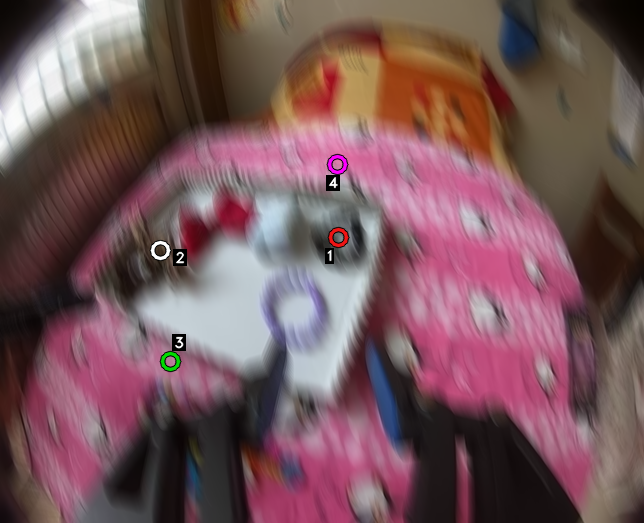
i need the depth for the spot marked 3 20.6 centimetres
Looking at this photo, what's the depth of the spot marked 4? 35.0 centimetres
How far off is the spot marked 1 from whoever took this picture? 28.8 centimetres
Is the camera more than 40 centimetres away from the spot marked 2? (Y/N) N
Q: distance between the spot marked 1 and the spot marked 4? 14.4 centimetres
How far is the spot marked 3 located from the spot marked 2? 12.2 centimetres
